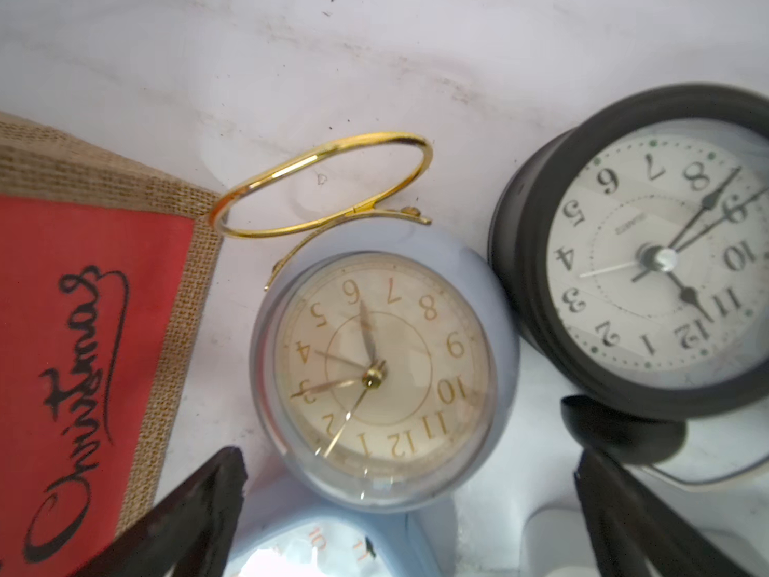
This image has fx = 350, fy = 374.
Prompt: how far ahead along the gripper direction is the black clock at pixel (674,234)
Roughly is fine.
Response: ~24 mm

Prompt: how far ahead along the gripper direction is the grey-blue alarm clock at pixel (384,340)
Roughly is fine.
Response: ~19 mm

Prompt: Which way must you shift to be aligned with the black clock at pixel (674,234): left or right?
Response: right

Prompt: What lateral offset separates the grey-blue alarm clock at pixel (384,340) from the gripper's fingertips? Roughly is fine.
Response: 8 mm to the left

Prompt: gripper cam: up or down to line up with the black clock at pixel (674,234)?
Response: up

